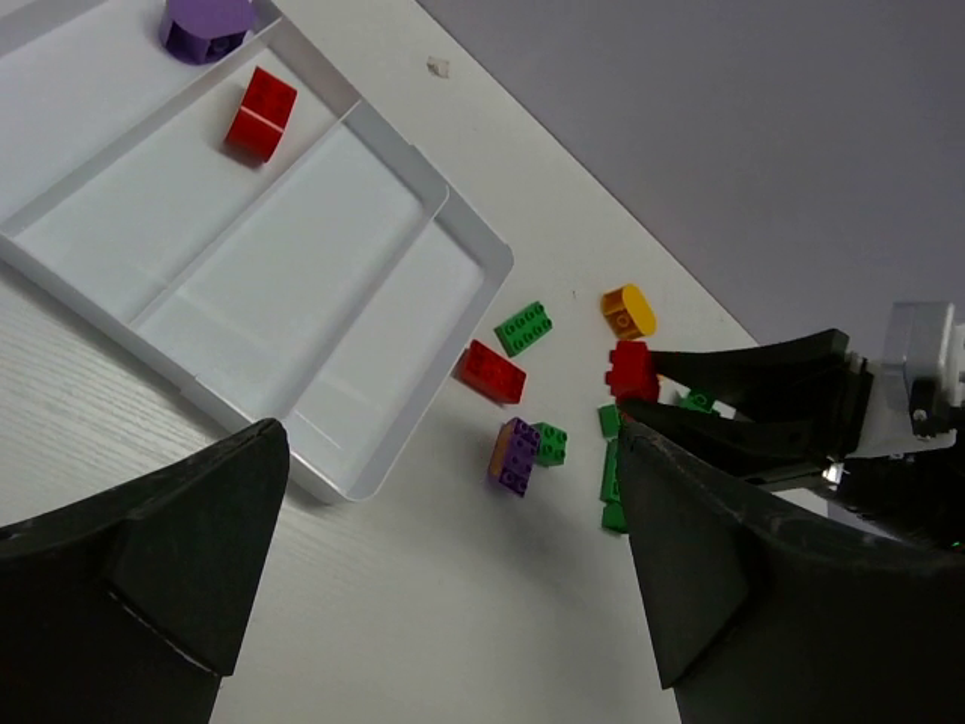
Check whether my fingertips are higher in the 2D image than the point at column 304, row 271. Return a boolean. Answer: False.
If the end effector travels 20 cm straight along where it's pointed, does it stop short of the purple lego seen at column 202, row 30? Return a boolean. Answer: True
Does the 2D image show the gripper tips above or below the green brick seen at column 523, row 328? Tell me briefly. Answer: In the 2D image, the gripper tips are below the green brick seen at column 523, row 328.
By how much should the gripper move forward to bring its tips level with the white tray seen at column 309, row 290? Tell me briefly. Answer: 24.2 cm in the pointing direction.
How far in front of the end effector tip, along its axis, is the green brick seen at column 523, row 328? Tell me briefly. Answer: Approx. 30.4 cm.
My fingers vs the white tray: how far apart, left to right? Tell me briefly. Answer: Probably 11.7 cm to the left.
